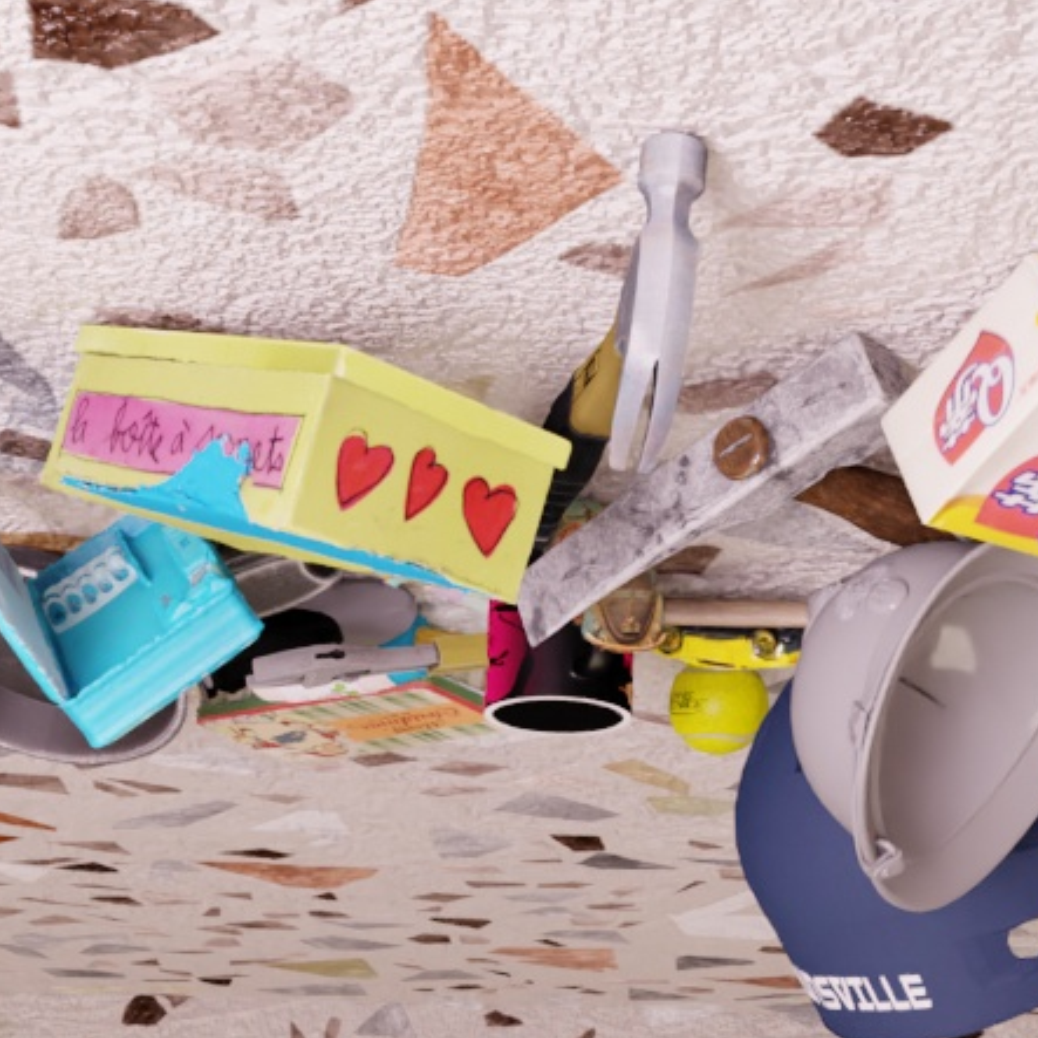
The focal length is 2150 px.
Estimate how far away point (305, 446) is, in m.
0.86
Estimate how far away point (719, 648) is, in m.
1.26
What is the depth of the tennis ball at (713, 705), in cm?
139.4
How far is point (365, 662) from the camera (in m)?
1.30
